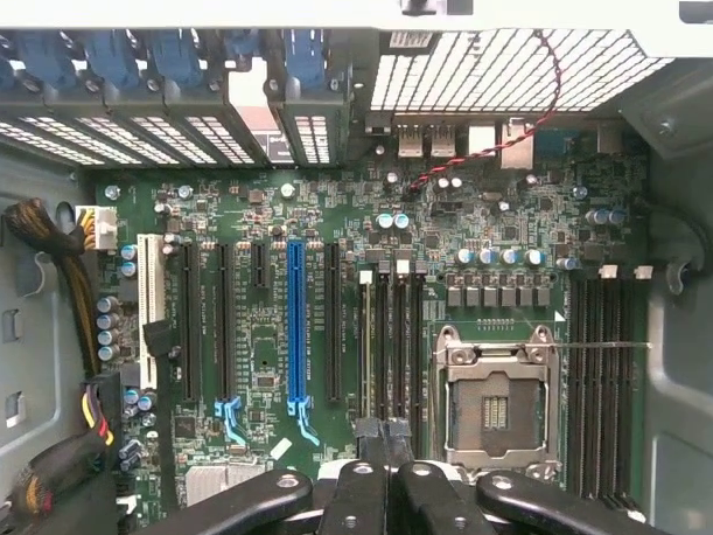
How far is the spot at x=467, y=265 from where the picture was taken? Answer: 26.8 cm.
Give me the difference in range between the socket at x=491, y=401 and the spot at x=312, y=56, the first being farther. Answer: 12.2 cm.
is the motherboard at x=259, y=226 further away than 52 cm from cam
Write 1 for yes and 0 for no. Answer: 0
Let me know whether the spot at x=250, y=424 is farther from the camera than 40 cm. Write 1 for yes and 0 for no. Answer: 0
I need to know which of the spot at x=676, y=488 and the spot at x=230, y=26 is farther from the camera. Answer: The spot at x=676, y=488.
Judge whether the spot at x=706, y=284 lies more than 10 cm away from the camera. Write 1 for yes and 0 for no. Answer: 1
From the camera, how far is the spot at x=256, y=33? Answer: 14.5 cm.
